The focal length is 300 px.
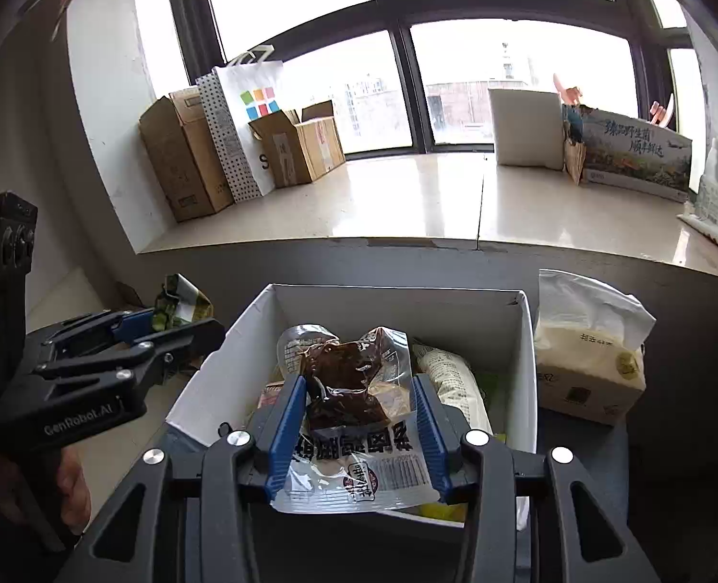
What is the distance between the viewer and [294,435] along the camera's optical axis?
0.313ft

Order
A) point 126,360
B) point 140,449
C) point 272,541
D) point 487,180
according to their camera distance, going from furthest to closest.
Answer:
point 140,449 > point 487,180 > point 272,541 > point 126,360

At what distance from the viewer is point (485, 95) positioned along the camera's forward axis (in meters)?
0.633

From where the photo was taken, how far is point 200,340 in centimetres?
13.8

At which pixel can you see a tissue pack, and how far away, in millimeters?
[591,368], 202 millimeters

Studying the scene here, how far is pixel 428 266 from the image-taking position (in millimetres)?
367

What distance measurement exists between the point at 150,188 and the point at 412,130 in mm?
827

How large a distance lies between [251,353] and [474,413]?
0.250 metres

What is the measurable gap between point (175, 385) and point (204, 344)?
34.02 inches

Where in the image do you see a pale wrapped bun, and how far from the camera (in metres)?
(447,377), 0.224 metres

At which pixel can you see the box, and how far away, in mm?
(523, 358), 217 mm

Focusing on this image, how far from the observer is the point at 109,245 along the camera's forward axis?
796 mm

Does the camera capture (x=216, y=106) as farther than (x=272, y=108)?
No

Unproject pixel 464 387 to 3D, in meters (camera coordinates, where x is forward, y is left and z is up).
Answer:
(0.208, -0.082, -0.073)

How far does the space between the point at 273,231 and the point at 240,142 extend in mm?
361

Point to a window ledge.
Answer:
[408, 200]

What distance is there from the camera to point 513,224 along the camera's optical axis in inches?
13.22

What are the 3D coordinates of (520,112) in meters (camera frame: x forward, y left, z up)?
(0.467, -0.336, 0.381)

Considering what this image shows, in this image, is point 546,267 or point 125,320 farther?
point 546,267

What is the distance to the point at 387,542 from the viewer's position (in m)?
0.190

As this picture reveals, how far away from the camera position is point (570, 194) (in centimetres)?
39.0
